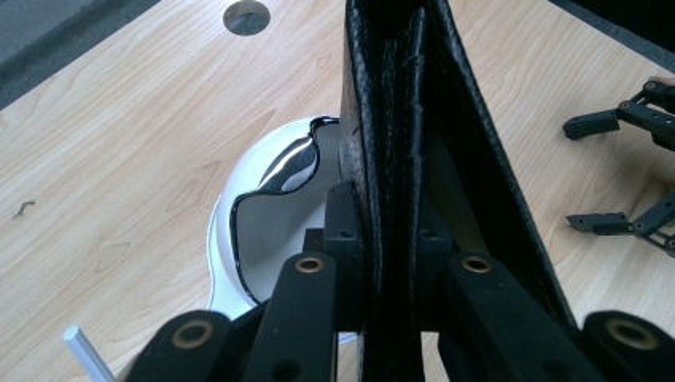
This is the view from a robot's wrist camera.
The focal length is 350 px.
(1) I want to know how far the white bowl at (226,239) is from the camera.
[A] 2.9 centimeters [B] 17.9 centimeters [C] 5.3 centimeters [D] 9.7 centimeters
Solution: [B] 17.9 centimeters
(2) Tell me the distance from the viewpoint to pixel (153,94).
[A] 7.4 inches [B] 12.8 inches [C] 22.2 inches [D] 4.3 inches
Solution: [B] 12.8 inches
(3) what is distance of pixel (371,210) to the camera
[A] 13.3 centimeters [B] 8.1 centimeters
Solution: [B] 8.1 centimeters
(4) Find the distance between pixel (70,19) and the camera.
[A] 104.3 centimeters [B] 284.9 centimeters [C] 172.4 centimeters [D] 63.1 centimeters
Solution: [A] 104.3 centimeters
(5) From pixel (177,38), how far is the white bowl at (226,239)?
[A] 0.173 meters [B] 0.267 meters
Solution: [B] 0.267 meters
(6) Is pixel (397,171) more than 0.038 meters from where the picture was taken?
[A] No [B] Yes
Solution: [B] Yes
